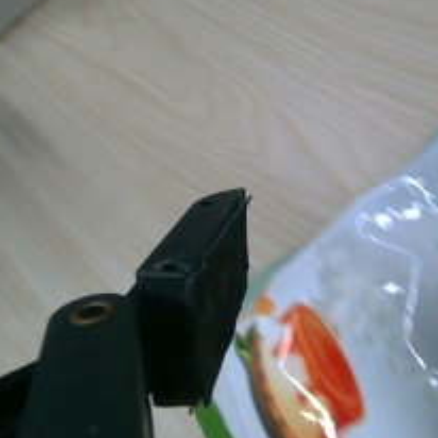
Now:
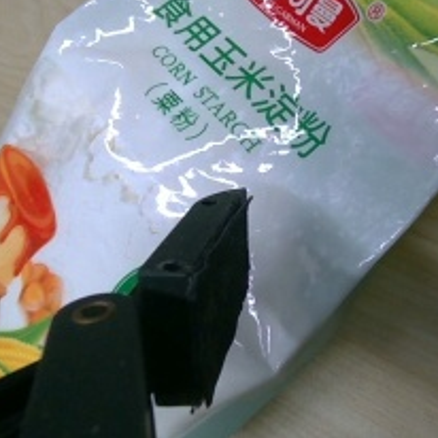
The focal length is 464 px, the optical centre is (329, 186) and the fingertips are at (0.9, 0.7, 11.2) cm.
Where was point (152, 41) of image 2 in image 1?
out of view
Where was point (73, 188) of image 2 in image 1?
[377, 374]
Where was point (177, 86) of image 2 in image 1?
out of view
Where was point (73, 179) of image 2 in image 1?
[376, 365]
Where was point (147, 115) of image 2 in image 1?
out of view
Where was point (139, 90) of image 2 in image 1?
[430, 286]
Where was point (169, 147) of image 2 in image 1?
out of view
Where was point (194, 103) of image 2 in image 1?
out of view
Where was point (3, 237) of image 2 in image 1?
[302, 397]
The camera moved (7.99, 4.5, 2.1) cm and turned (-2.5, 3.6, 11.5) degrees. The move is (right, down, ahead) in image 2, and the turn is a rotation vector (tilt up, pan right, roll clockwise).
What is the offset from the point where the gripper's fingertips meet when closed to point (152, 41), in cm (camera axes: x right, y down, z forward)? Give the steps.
Match in image 1: out of view, so can't triangulate
Estimated depth ~ 13.0 cm
Right of the camera = (x - centre x) * depth / focal length = (152 - 329) * 13.0 / 464 = -5.0 cm
Down from the camera = (y - centre y) * depth / focal length = (41 - 186) * 13.0 / 464 = -4.1 cm
From the fingertips = (right, down, depth) - fingertips = (-5.0, -4.1, 13.0) - (0.9, 0.7, 11.2) = (-5.9, -4.8, 1.8) cm
Between the fingers? no
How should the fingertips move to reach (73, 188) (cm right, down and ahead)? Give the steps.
Match in image 1: (377, 374)
Lens distortion: small
Without the rotation = (377, 374) rotated by (2.5, -3.6, -11.5) degrees = (381, 340)
Parallax in x = 381 - 73 = 308 px
Pixels from centre = 381 - 329 = 52 px
Depth = (focal length * move right - pixels from centre * move ahead) / parallax = (464 * 7.99 - 52 * 2.1) / 308 = (3707.36 - 109.2) / 308 = 3598.16 / 308 = 11.7 cm
Right of the camera = (x - centre x) * depth / focal length = (73 - 329) * 11.7 / 464 = -6.5 cm
Down from the camera = (y - centre y) * depth / focal length = (188 - 186) * 11.7 / 464 = 0.1 cm
From the fingertips = (right, down, depth) - fingertips = (-6.5, 0.1, 11.7) - (0.9, 0.7, 11.2) = (-7.4, -0.6, 0.5) cm
Between the fingers? no
